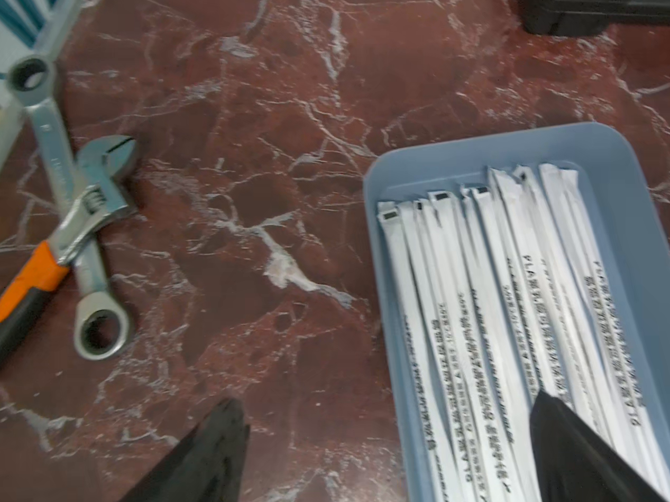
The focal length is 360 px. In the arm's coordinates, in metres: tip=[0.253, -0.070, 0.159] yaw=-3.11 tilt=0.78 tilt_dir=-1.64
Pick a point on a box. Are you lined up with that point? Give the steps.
Box: pixel (495, 314)
Spot straight below the gripper: (367, 363)
Gap right in the picture ~ 0.085 m
Gap up in the picture ~ 0.028 m
Picture right, in the arm's axes = (cos(yaw), sin(yaw)) = (cos(-3.11), sin(-3.11)) = (-1.000, -0.032)
Picture up, in the arm's axes = (-sin(yaw), cos(yaw)) = (0.032, -1.000)
Move = gap right * picture right + gap up * picture up = 0.085 * (-1.000, -0.032) + 0.028 * (0.032, -1.000) = (-0.084, -0.031) m
Goal = tip + move = (0.253, -0.070) + (-0.084, -0.031) = (0.169, -0.101) m
Length of the move = sqrt((-0.084)**2 + (-0.031)**2) = 0.090 m
Lined up (within 0.02 m)? 0.090 >= 0.02, so no
